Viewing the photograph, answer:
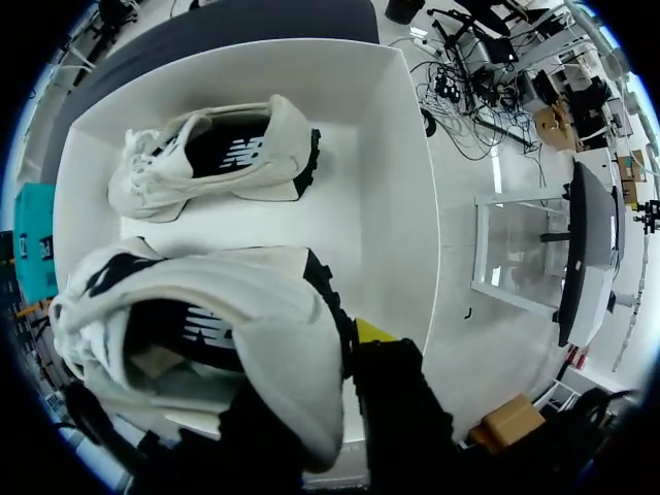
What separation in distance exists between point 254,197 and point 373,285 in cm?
16.1

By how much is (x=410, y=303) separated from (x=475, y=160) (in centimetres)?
138.3

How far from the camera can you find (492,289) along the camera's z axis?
965mm

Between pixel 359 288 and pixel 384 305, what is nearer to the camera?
pixel 384 305

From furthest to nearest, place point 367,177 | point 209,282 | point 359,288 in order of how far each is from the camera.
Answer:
point 359,288 > point 367,177 > point 209,282

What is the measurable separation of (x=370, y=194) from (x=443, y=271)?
3.583 feet

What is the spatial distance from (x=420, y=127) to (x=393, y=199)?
62 millimetres

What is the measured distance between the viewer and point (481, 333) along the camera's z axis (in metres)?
1.191

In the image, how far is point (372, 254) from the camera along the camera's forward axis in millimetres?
214

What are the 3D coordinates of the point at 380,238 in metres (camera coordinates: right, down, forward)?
(0.041, -0.004, 0.195)

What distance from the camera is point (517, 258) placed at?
3.548ft

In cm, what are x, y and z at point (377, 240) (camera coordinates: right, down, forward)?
(4.0, -0.2, 19.9)

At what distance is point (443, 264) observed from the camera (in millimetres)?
1107

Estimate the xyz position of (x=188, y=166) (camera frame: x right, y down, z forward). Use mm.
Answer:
(-111, -58, 130)

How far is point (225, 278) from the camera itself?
7.7cm

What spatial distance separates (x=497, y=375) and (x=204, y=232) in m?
2.358

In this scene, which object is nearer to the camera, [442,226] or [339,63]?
[339,63]

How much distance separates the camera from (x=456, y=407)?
1.251 m

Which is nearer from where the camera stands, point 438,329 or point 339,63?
point 339,63

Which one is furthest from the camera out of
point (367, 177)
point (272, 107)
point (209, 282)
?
point (367, 177)

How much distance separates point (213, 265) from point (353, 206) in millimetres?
186

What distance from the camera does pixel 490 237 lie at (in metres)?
1.087

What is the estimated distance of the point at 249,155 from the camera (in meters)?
0.196
